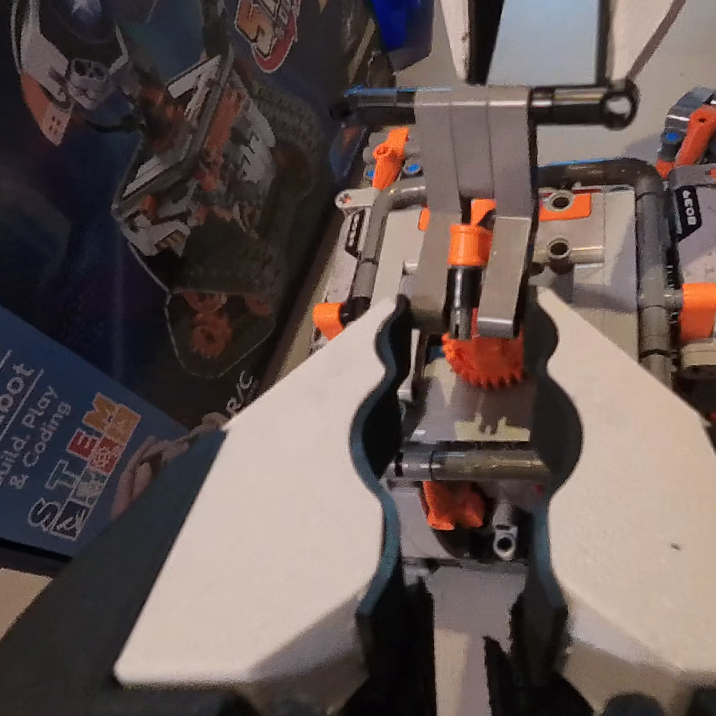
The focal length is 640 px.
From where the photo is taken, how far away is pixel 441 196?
0.140 m

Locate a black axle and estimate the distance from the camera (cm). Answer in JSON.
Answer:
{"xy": [574, 96], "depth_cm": 11.8}

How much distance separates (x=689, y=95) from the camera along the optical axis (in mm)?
206

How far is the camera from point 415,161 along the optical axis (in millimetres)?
232

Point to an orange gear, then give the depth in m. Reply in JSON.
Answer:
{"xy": [479, 358], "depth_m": 0.152}

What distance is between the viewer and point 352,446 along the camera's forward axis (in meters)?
0.092

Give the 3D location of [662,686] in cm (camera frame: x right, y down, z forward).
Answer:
(3.0, 3.2, 5.8)

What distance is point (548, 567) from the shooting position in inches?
2.72

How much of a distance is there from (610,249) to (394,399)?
0.088 metres

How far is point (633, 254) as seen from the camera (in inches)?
6.16

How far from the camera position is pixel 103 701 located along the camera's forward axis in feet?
0.214

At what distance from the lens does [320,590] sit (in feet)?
0.235

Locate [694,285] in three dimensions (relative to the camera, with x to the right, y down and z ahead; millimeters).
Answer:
(84, -18, 147)
